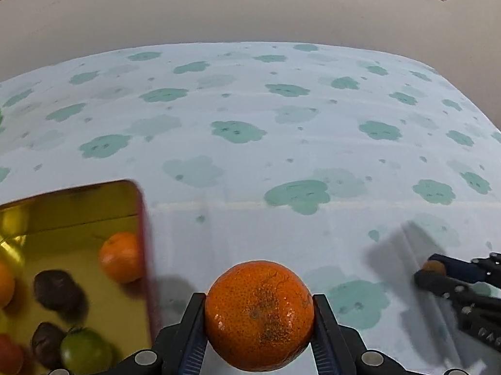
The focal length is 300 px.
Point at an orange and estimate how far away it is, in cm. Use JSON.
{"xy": [260, 314], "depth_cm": 9.4}
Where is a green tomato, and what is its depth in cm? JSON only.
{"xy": [85, 351], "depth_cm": 15.6}
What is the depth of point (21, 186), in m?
0.27
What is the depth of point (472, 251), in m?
0.27
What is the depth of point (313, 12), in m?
0.67
